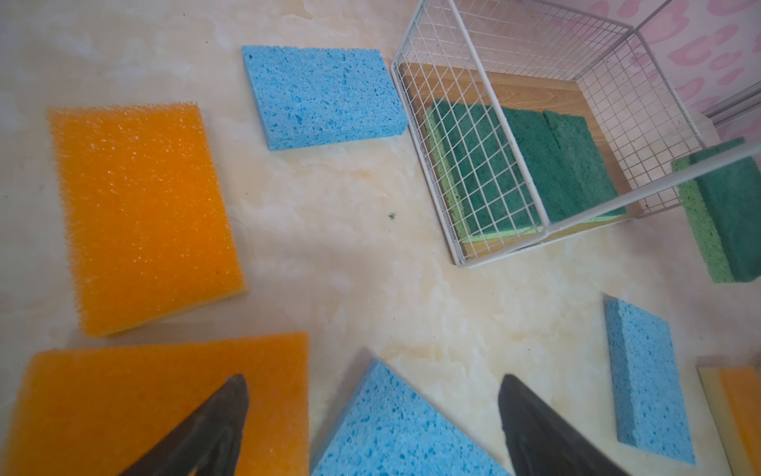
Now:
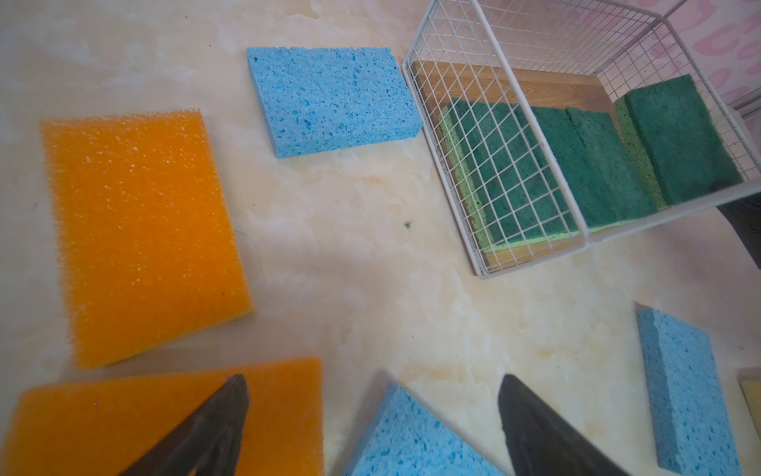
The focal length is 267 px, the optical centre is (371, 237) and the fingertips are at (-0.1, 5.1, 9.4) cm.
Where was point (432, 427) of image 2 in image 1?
[408, 398]
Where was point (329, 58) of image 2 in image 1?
[320, 58]
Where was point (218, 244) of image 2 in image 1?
[214, 228]
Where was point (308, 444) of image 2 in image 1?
[294, 408]
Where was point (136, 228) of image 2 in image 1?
[137, 210]
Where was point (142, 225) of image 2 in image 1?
[143, 208]
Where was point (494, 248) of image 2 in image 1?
[471, 239]
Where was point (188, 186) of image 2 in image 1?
[186, 174]
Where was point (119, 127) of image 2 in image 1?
[121, 117]
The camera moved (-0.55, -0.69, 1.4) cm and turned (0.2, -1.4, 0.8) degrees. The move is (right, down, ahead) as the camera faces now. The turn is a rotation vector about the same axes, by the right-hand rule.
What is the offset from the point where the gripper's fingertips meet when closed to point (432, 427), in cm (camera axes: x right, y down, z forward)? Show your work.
Same point in image 1: (408, 398)
Lens distortion: small
With the camera's turn undone = (408, 398) rotated by (-0.2, 1.4, -0.8) degrees = (417, 399)
Parallax in y = 399 - 427 = -28 px
Pixels from centre = 399 - 237 = 162 px
Depth = (focal length * move down - pixels from centre * move ahead) / parallax = (267 * (-0.69) - 162 * 1.4) / (-28) = (-184.23 - 226.8) / (-28) = -411.03 / (-28) = 14.7 cm
Right of the camera ~ 3.4 cm
Down from the camera ~ 9.8 cm
Offset = (right, down, depth) - fingertips = (3.4, 9.8, 14.7) - (-0.1, 5.1, 9.4) = (3.5, 4.7, 5.3) cm
Would closing now pinch that exact spot? no
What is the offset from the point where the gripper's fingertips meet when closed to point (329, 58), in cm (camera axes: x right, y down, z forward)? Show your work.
Same point in image 1: (320, 58)
Lens distortion: small
With the camera's turn undone = (320, 58) rotated by (-0.2, 1.4, -0.8) degrees = (324, 61)
Parallax in x = 324 - 329 = -5 px, too small to triangulate
Depth by eye ~ 20.7 cm
Right of the camera ~ -3.2 cm
Down from the camera ~ -13.0 cm
Offset = (right, down, depth) - fingertips = (-3.2, -13.0, 20.7) - (-0.1, 5.1, 9.4) = (-3.1, -18.1, 11.3) cm
Would closing now pinch that exact spot? no
